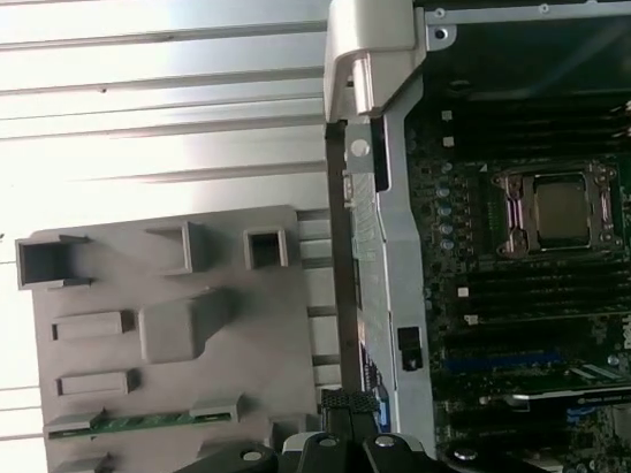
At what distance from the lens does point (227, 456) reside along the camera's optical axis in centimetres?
9.8

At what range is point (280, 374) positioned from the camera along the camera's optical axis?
36.7 centimetres

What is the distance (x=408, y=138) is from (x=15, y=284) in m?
0.340

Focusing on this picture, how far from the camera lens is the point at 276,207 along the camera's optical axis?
37.3 centimetres

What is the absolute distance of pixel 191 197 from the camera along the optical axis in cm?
37.6

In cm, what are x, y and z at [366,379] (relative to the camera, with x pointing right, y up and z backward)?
(4.0, -11.2, -35.6)

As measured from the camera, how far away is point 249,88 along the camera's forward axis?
0.381 metres

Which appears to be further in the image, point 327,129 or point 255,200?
point 255,200

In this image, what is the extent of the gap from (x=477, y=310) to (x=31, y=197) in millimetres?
372

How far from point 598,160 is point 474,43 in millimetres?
187

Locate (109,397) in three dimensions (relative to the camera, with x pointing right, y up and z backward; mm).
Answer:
(-164, -129, -363)

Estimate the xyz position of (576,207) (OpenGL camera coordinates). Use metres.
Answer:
(0.205, 0.023, -0.354)

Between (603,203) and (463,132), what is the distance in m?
0.124

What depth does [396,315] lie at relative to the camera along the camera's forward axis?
206 mm

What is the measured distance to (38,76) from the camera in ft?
1.246

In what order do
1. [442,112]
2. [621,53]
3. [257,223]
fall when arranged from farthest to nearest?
[257,223]
[442,112]
[621,53]

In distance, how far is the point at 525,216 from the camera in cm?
35.4

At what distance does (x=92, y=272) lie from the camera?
0.367m

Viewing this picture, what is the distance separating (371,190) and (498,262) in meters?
0.170

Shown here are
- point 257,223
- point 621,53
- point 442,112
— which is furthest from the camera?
point 257,223

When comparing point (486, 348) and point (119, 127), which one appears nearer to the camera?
point (486, 348)

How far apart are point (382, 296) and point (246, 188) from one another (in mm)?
192
